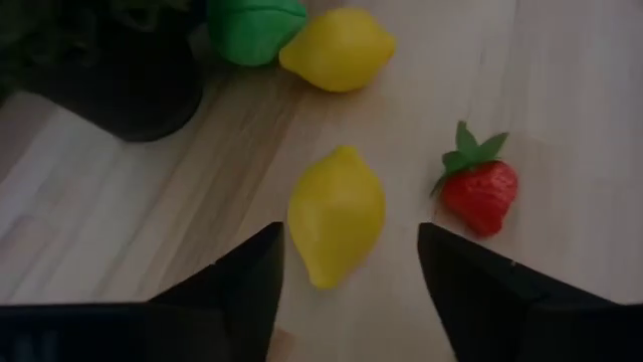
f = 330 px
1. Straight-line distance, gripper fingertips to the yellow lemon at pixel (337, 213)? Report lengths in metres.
0.025
